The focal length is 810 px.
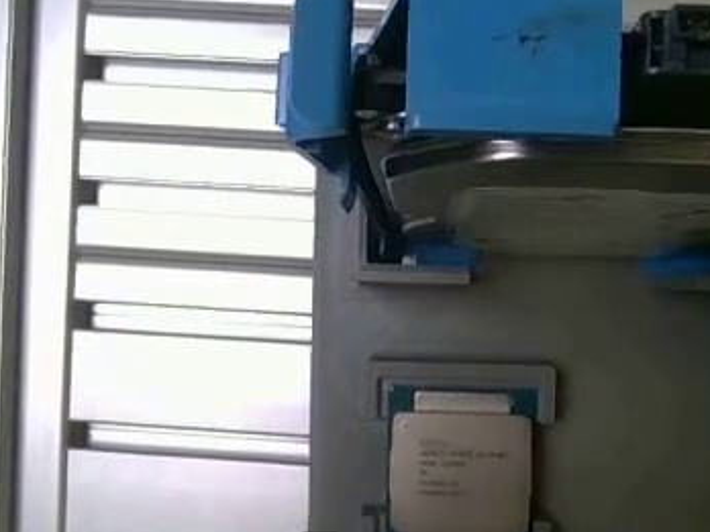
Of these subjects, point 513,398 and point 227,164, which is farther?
point 227,164

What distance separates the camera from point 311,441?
255 millimetres

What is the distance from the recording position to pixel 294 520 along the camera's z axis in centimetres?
25.9

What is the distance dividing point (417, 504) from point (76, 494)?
0.378 feet

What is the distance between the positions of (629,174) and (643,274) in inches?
5.50

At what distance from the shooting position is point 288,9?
0.27 m

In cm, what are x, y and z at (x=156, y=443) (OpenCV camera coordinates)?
(-6.5, 5.9, 26.6)

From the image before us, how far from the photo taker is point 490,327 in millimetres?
248

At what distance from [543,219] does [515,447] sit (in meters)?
0.10

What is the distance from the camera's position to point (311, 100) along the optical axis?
96 mm

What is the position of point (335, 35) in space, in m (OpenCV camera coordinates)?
(-0.002, -0.026, 0.095)

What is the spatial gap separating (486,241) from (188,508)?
0.14 meters

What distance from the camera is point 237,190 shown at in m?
0.27

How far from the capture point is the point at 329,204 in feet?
0.84

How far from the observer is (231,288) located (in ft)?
0.86

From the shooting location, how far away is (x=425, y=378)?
24.1cm

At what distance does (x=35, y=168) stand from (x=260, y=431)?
4.45 inches

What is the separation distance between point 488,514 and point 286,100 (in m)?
0.17

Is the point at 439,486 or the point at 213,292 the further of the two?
the point at 213,292

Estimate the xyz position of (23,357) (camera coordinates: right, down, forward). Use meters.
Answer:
(-0.109, 0.031, 0.271)

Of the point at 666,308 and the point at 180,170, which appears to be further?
the point at 180,170
